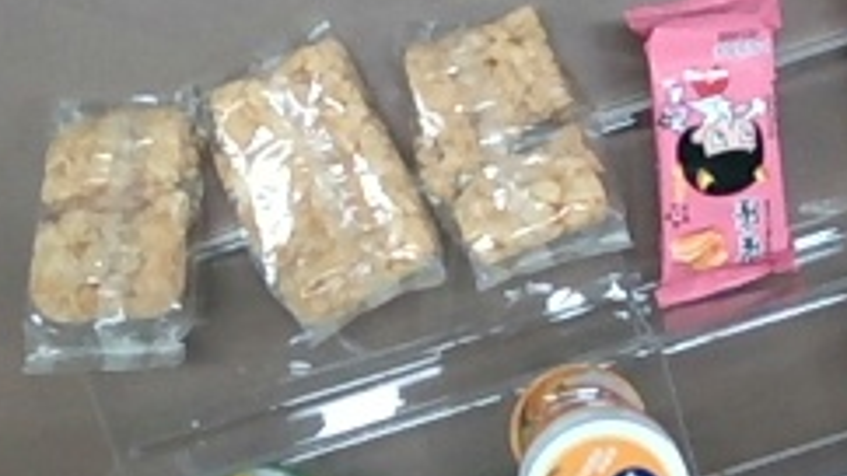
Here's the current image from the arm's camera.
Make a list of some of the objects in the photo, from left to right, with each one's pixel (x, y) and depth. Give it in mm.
- wrapped cracker pack: [124, 180]; 545 mm
- wrapped cracker pack: [337, 225]; 542 mm
- wrapped cracker pack: [509, 162]; 536 mm

